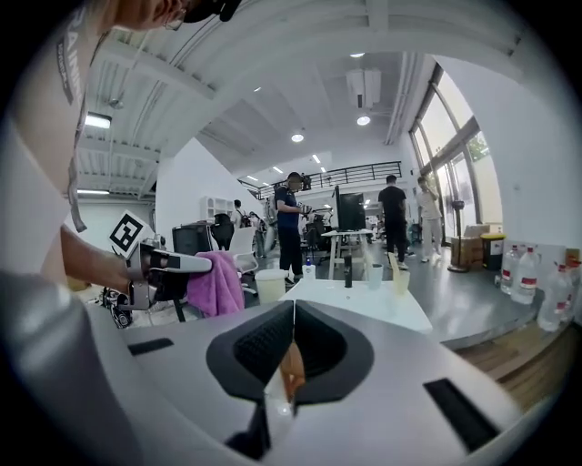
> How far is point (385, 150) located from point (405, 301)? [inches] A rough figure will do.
roughly 277 in
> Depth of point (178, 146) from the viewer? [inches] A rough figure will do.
roughly 66 in
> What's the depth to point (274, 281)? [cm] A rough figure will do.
roughly 122 cm
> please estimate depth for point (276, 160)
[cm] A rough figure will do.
roughly 667 cm
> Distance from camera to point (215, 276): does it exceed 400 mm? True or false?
false
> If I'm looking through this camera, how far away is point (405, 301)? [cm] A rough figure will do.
roughly 45 cm
